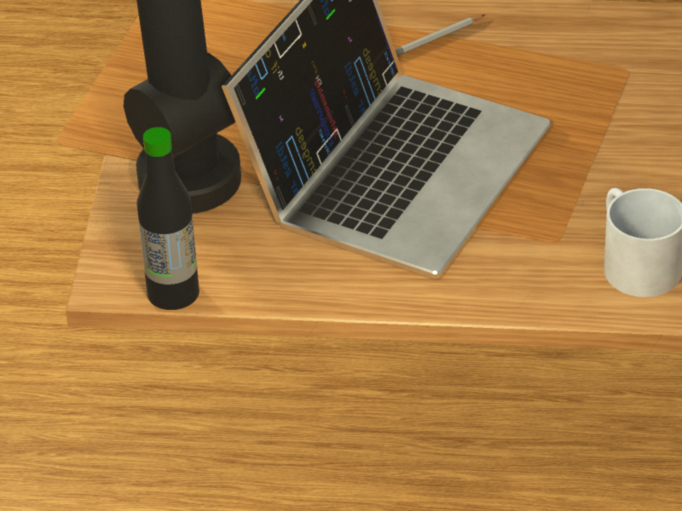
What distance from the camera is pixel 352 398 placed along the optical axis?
383.0cm

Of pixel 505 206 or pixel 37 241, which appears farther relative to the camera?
pixel 37 241

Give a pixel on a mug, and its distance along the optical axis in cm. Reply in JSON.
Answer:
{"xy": [643, 241], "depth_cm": 277.4}

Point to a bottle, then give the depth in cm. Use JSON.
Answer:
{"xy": [166, 227], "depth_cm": 275.5}

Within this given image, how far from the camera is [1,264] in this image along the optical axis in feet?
13.395

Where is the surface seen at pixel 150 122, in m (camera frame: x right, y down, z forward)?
(-0.220, -0.154, 2.893)

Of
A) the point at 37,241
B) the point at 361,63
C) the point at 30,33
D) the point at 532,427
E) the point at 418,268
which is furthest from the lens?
the point at 30,33

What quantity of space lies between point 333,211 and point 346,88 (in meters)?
0.175

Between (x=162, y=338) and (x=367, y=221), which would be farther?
(x=162, y=338)

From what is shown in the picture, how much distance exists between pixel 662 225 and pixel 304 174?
1.401 ft

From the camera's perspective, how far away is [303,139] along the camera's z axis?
295.6 centimetres

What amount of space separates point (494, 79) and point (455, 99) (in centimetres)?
7.4

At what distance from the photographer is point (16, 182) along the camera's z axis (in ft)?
13.895

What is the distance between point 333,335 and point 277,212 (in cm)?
17.8

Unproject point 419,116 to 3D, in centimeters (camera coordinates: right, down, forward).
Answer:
(9.5, -17.0, 306.2)

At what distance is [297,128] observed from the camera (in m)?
2.943

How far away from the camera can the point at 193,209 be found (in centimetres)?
295.1

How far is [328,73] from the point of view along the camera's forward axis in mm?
2992

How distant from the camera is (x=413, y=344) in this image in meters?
3.913
